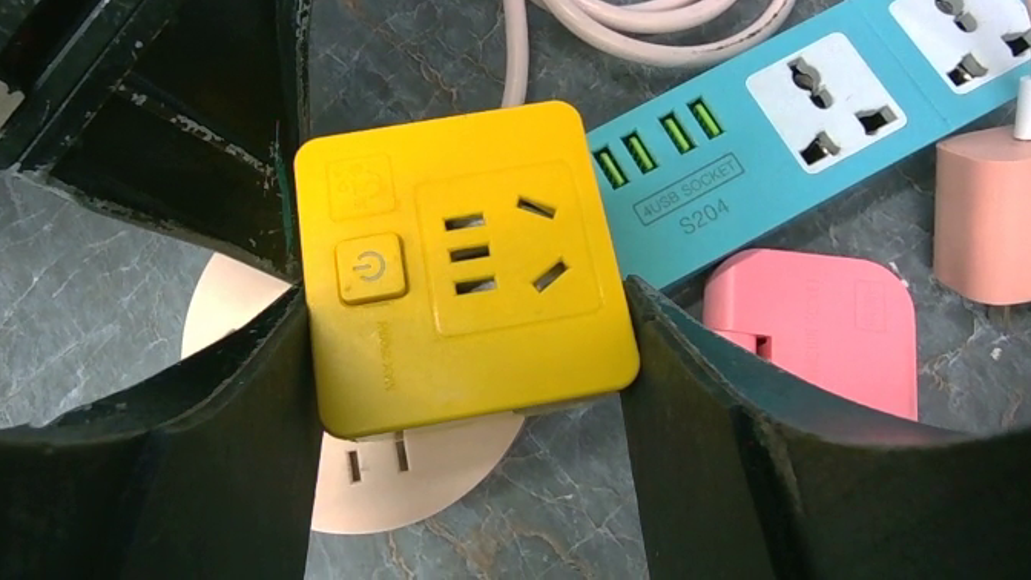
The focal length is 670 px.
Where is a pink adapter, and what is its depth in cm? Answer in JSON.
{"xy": [820, 319], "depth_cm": 18.6}
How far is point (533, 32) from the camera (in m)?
0.23
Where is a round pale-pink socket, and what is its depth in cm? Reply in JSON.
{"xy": [415, 476], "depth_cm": 17.6}
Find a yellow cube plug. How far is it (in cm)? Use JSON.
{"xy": [467, 266], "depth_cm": 12.3}
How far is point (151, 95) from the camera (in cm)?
13.4
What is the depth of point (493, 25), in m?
0.24
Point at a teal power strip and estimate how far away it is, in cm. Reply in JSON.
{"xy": [820, 89], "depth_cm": 19.1}
